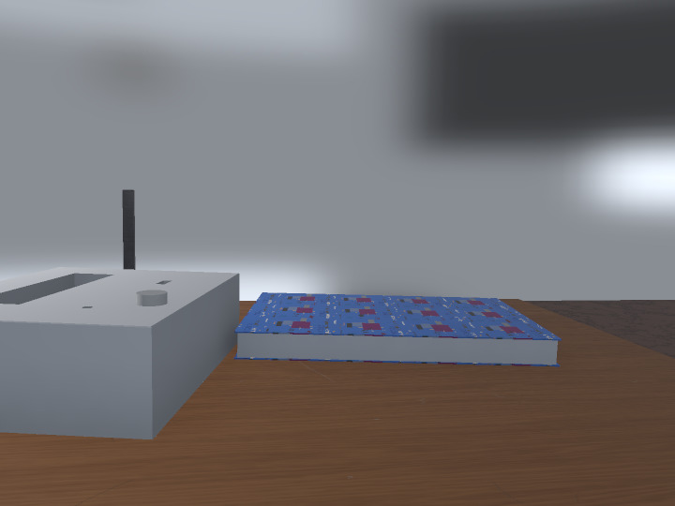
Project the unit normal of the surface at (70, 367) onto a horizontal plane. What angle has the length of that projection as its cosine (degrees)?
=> 0°
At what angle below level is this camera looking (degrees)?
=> 6°
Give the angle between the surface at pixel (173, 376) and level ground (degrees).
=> 90°
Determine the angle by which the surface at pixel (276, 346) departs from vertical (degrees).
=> 0°
